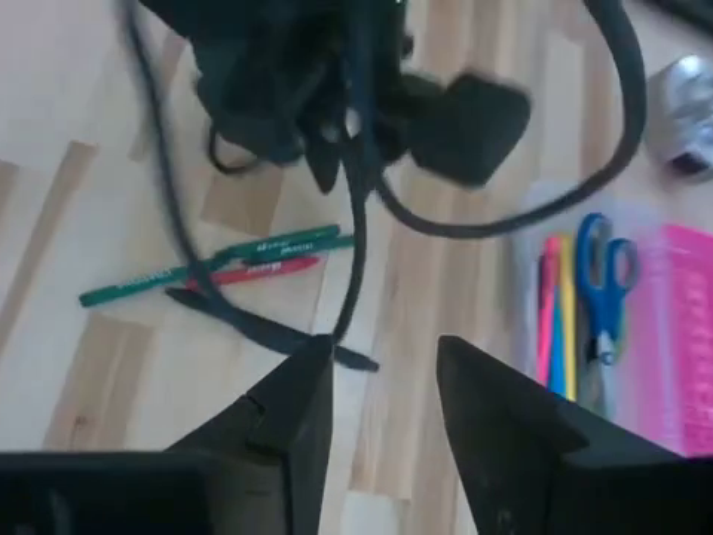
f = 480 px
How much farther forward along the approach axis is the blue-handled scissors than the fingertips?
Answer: 0.28m.
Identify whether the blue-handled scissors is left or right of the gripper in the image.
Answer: Right.
